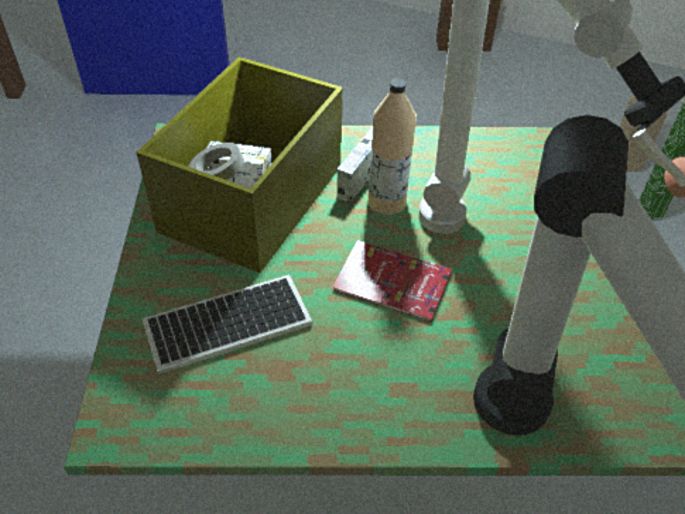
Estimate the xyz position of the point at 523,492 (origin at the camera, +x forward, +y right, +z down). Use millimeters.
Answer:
(2093, 543, 707)

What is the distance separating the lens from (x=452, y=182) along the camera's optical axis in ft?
4.751

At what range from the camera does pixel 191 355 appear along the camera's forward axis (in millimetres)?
1284

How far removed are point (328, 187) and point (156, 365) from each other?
0.593m

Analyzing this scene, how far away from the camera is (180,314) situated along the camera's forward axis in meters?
1.344

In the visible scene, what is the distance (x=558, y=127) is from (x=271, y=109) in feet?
2.917

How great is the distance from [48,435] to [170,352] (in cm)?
115.2

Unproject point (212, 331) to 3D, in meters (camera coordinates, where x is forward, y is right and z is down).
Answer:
(1.320, -0.246, 0.140)

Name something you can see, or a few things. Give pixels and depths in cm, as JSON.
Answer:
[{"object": "book", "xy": [393, 280], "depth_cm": 142.5}, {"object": "bottle", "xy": [391, 151], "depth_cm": 144.1}, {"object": "keyboard", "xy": [225, 324], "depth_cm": 133.1}]

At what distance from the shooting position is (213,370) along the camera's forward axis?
4.195 feet

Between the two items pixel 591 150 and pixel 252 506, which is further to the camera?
pixel 252 506

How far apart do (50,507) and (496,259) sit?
58.66 inches

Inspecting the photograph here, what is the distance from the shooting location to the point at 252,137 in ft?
5.682

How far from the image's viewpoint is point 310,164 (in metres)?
1.492

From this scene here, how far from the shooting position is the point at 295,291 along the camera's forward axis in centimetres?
139.3

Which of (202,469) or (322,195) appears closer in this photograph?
(202,469)

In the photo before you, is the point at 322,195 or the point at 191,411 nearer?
the point at 191,411

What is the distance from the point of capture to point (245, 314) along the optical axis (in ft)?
4.422
